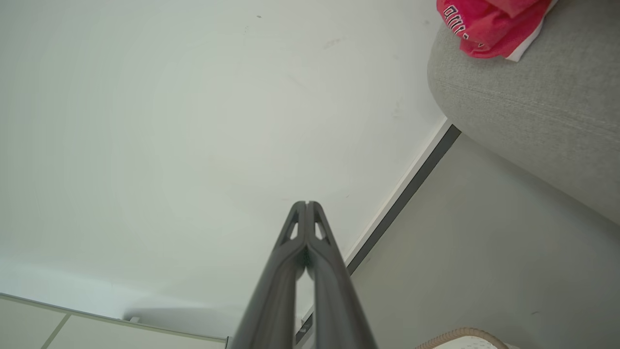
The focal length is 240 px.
what is distance of the spot at (296, 130) to the camera
Use inches. A rough figure will do. Don't use digits.
Answer:
twenty-four inches
Identify the one closer to the camera: the spot at (159, 221) or the spot at (128, 16).
Answer:
the spot at (128, 16)
Where along the depth axis is the spot at (59, 90), counting from the camera? Use inches. A rough figure will do. Don't use digits.
Answer:
twenty-one inches
Checking: how far is the spot at (253, 39) from the spot at (345, 93)? Use inches. A rough figure will do. Don't use digits.
Answer:
ten inches
Can you tell how far the spot at (345, 93) is from the camera? Use inches. A rough figure will do. Don't use digits.
Answer:
twenty-three inches
camera to the spot at (253, 39) distance pls
Use inches. A rough figure will do. Don't use digits.
Answer:
twenty inches
